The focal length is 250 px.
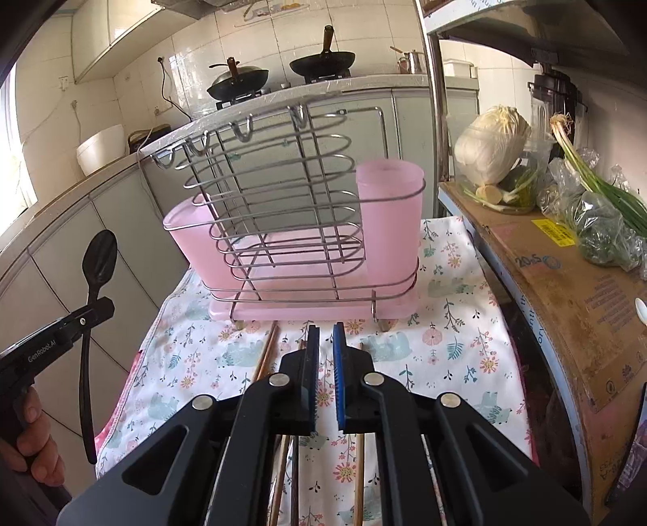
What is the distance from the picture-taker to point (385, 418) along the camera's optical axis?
0.061 metres

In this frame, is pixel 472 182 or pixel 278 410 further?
pixel 472 182

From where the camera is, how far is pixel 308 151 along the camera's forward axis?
894 millimetres

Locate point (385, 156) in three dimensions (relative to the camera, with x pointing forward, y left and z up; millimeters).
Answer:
(891, -233, 433)

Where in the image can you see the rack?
(291, 211)

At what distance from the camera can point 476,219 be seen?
36.4 centimetres

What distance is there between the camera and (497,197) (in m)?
0.351

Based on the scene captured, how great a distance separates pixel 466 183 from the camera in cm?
40.9

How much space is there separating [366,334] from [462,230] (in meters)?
0.226

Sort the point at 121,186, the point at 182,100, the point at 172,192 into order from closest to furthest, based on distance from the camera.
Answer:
the point at 121,186 → the point at 172,192 → the point at 182,100

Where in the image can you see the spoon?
[99, 263]

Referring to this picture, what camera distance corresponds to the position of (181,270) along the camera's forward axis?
1.194 m

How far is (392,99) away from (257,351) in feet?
3.025

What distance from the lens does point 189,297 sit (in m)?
0.364

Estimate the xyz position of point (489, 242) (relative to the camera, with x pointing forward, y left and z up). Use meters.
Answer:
(0.322, -0.251, 0.037)

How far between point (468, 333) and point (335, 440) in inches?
7.12

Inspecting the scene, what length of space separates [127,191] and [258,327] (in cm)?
100.4

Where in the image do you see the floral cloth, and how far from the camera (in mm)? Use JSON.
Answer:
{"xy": [453, 348], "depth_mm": 230}

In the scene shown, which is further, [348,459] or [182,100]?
[182,100]

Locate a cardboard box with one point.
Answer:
[566,291]

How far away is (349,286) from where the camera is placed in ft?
0.890
